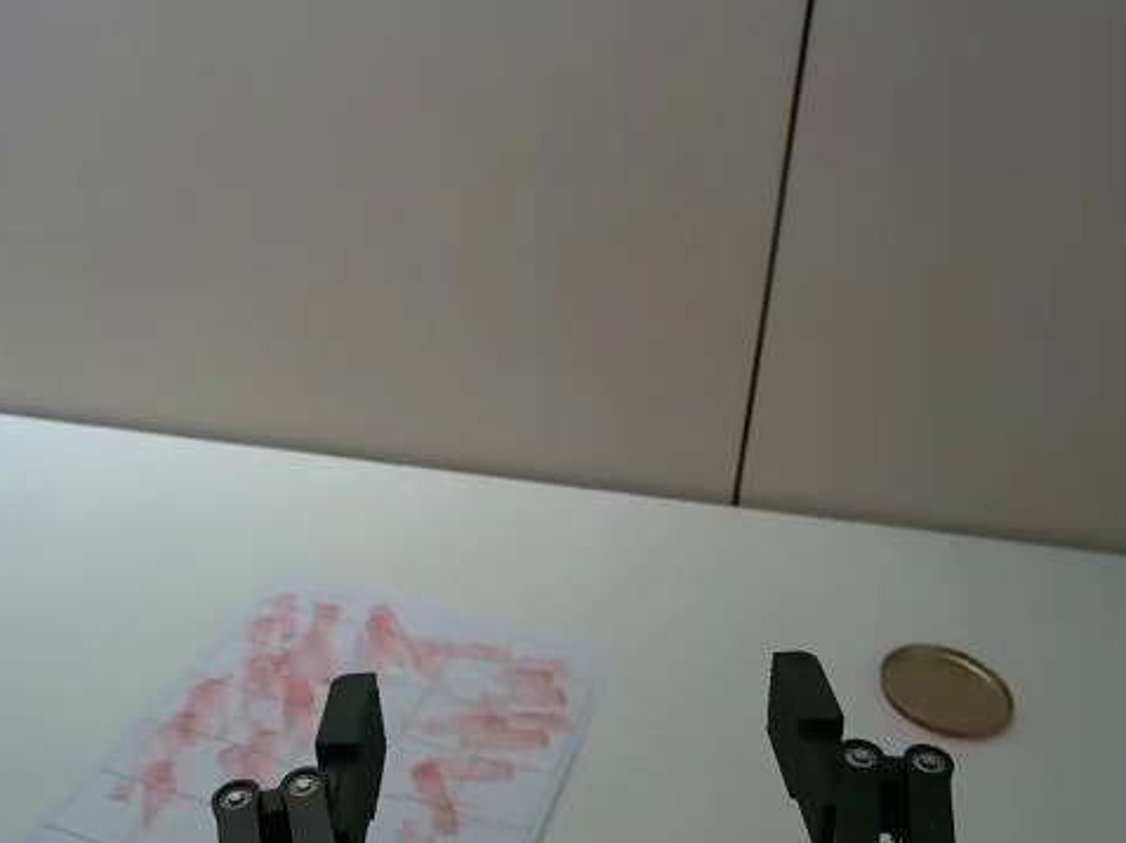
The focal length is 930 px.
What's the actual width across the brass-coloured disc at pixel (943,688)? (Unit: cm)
6.5
